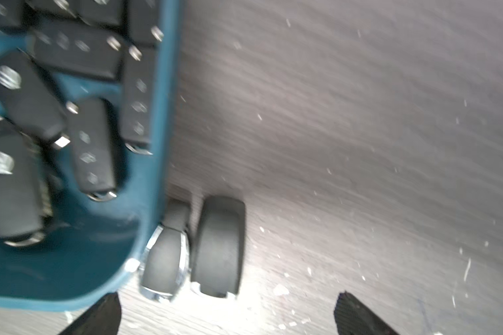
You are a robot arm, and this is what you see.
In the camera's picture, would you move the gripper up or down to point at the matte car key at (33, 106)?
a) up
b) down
a
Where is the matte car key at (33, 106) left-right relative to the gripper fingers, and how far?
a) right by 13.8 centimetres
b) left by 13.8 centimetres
b
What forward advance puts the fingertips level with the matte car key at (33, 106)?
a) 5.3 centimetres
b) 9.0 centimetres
b
